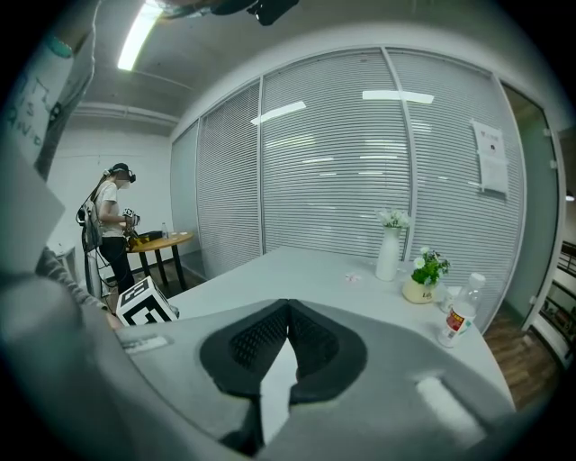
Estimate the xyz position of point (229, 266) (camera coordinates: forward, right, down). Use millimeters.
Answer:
(1498, -694, 444)

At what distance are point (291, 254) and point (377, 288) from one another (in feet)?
1.862

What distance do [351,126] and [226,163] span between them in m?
1.208

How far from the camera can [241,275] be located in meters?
0.617

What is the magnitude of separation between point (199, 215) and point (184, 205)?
1.643 feet

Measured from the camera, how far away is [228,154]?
4.105ft

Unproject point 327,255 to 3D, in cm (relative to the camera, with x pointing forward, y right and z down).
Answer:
(88.6, 25.7, 17.4)

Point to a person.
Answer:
(112, 226)

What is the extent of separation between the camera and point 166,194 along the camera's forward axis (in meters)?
2.006

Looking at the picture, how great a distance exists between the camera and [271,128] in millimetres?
1001

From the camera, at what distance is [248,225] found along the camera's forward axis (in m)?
1.252

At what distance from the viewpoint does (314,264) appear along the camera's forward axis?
74.1 cm

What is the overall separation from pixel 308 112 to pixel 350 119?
32.9 centimetres

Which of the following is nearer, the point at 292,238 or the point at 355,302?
the point at 355,302

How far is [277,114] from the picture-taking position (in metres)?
0.953

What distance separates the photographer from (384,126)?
0.647 metres

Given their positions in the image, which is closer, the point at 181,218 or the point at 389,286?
the point at 389,286
